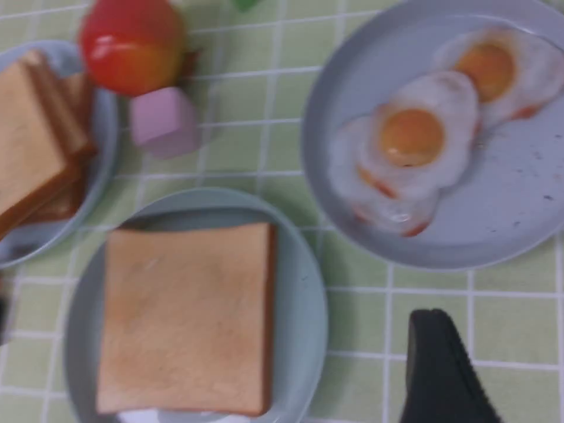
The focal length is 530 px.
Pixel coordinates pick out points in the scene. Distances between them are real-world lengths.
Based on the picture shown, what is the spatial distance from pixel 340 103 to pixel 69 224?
8.57 inches

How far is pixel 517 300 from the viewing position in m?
0.301

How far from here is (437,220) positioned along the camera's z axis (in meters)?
0.328

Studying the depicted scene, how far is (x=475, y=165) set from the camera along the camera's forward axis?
1.079ft

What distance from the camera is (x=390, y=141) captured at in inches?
13.06

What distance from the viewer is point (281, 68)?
0.403 metres

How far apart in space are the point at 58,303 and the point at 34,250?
0.048m

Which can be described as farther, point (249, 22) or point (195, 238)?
point (249, 22)

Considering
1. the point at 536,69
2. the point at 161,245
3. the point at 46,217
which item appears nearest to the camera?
the point at 536,69

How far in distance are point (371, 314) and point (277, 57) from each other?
206mm

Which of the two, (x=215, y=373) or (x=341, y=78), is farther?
(x=341, y=78)

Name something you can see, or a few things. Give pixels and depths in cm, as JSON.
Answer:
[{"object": "plate", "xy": [304, 300], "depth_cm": 34.2}]

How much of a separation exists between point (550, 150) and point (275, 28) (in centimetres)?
22.0

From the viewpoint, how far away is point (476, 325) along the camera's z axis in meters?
0.305

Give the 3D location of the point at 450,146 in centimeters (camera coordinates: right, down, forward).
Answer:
(10.3, -4.0, 32.3)

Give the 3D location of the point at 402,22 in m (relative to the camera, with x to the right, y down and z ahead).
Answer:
(0.082, -0.130, 0.366)

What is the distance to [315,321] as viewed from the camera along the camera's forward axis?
33.3cm

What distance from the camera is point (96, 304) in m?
0.391
